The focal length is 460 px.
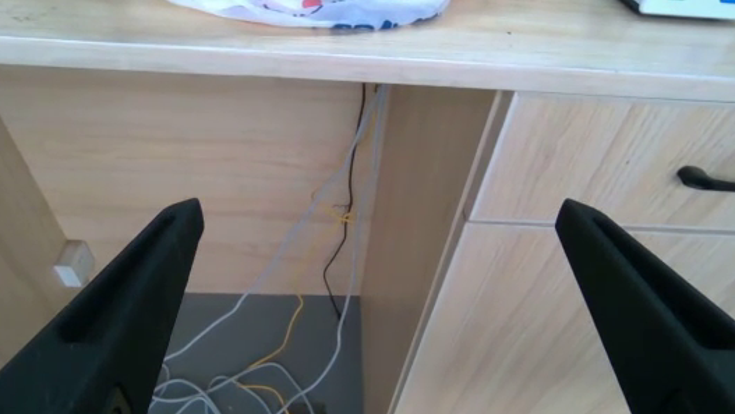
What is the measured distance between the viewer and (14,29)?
29.8 centimetres

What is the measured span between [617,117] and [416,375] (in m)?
0.40

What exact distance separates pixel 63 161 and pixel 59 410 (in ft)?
3.40

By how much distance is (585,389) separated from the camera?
0.65 meters

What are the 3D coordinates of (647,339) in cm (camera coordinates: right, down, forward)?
(5.6, 2.7, 9.3)

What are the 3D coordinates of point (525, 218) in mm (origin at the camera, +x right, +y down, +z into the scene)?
(146, 11, 433)

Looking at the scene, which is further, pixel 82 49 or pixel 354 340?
pixel 354 340

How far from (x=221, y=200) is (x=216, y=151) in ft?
0.43

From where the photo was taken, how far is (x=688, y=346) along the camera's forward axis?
8.2 cm

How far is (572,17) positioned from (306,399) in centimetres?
95.9

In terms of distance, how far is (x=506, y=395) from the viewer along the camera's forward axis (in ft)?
2.12

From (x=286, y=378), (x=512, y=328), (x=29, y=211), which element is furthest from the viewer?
(x=286, y=378)

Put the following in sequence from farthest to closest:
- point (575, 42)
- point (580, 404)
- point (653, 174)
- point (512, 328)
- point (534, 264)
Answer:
1. point (580, 404)
2. point (512, 328)
3. point (534, 264)
4. point (653, 174)
5. point (575, 42)

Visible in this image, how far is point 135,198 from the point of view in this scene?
3.242ft

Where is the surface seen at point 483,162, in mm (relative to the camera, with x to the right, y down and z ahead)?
(94, -36, 382)

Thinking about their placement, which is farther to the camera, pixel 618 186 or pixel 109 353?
pixel 618 186

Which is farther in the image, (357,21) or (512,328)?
(512,328)

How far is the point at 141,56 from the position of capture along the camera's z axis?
0.30m

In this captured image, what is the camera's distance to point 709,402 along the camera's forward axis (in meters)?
0.08

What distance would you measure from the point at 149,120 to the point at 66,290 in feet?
1.68

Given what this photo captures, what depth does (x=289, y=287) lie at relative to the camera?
4.005 feet

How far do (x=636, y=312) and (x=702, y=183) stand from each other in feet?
1.20

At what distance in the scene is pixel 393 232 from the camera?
740 millimetres
